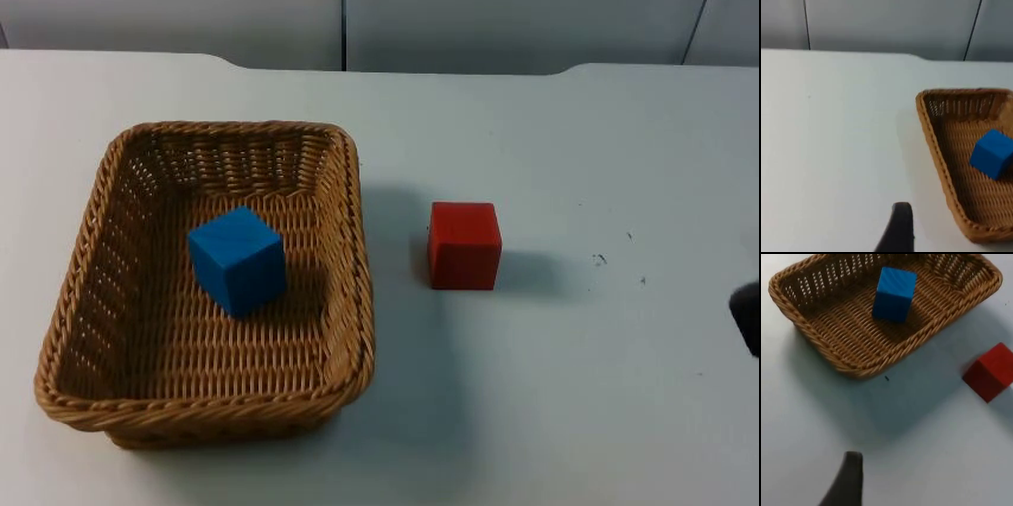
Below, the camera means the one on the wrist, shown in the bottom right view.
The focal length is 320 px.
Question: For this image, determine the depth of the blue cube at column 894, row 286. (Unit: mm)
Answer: 437 millimeters or so.

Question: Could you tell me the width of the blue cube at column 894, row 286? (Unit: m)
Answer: 0.049 meters, roughly.

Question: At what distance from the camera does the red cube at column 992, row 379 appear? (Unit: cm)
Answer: Somewhere near 40.6 centimeters.

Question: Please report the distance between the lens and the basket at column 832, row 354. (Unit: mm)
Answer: 373 millimeters from the camera.

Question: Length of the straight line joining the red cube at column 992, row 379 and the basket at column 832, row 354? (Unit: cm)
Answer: It's about 20.4 centimeters.

